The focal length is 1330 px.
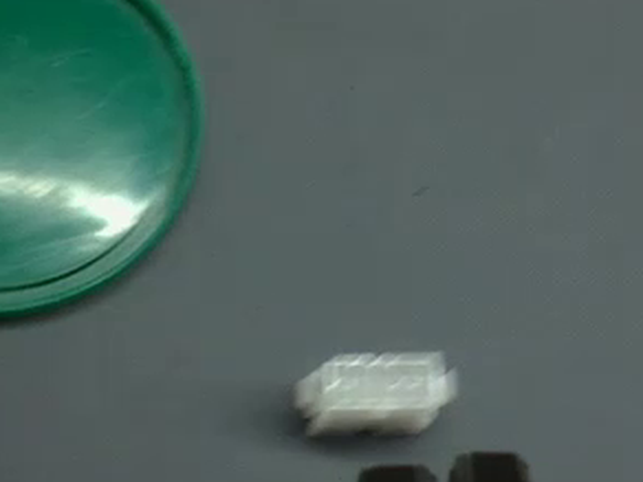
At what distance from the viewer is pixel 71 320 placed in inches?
10.98

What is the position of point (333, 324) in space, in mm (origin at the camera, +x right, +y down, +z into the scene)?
(3, 18, 285)

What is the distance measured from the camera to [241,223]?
289mm

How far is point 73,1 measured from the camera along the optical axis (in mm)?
298

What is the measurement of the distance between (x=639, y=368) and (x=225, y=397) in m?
0.089

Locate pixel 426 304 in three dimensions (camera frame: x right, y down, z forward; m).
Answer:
(0.023, 0.014, 0.288)

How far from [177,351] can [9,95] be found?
67 mm

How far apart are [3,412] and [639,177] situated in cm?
14.8

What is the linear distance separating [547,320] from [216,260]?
73mm

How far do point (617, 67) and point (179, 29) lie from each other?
0.102 metres

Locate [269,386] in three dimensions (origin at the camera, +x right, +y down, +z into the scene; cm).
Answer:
(-1.1, 3.0, 27.9)

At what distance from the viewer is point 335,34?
30.6cm

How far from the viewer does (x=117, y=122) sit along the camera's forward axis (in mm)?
293

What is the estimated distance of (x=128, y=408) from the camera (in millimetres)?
274

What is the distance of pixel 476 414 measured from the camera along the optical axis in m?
0.282

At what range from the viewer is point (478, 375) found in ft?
0.933

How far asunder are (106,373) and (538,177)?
0.342 feet

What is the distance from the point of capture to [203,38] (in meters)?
0.302
